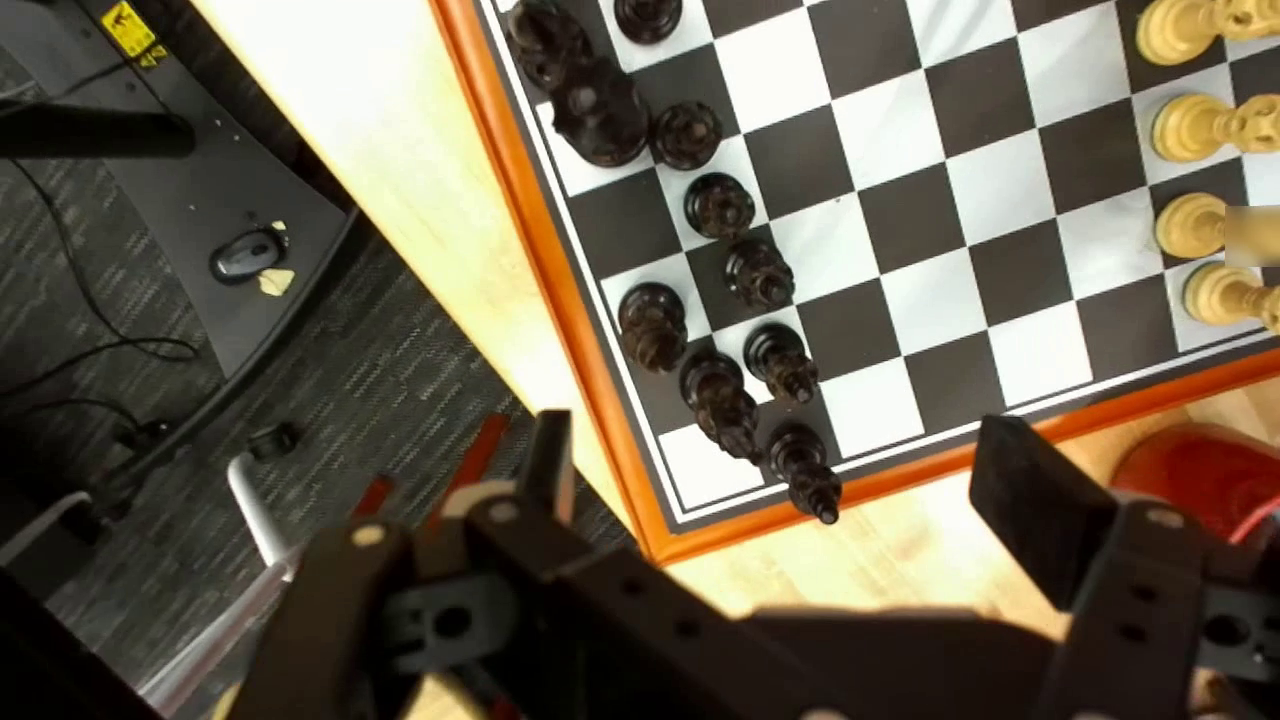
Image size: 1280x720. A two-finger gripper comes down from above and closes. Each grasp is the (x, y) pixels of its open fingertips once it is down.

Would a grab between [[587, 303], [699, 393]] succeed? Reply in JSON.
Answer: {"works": true}

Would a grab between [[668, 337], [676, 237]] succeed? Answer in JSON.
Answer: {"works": false, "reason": "finger_hits_object"}

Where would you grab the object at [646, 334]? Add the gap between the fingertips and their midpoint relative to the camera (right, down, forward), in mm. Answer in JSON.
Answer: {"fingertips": [[654, 379], [655, 288]], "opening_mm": 36, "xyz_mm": [6, -10, 284]}

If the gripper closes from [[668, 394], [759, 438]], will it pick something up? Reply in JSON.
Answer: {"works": true}

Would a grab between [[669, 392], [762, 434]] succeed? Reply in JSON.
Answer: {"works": true}

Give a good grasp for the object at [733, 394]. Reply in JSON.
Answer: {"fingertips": [[678, 384], [765, 417]]}

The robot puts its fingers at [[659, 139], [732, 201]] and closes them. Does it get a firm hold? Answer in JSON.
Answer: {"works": false, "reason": "finger_hits_object"}

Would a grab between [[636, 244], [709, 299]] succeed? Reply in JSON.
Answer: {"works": false, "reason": "misses"}

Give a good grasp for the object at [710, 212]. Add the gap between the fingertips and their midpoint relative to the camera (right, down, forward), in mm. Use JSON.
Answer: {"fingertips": [[655, 230], [789, 189]], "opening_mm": 56, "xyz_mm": [33, -61, 297]}

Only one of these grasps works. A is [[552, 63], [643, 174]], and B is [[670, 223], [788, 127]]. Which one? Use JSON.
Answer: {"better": "A", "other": "misses"}

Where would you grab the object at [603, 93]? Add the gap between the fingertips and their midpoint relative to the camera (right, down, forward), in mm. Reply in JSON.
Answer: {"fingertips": [[549, 169], [658, 60]], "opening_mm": 50, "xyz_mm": [-12, -81, 242]}

